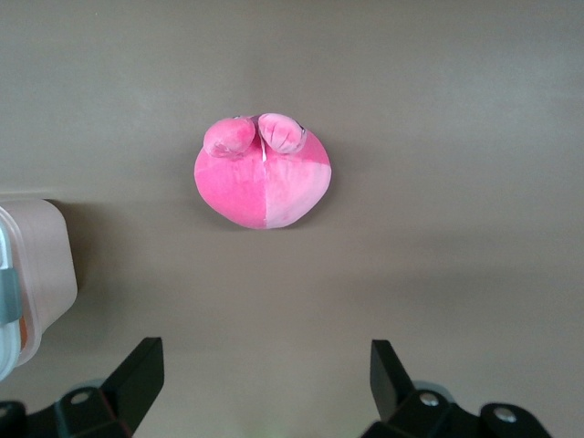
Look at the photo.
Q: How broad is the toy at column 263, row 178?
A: ~18.5 cm
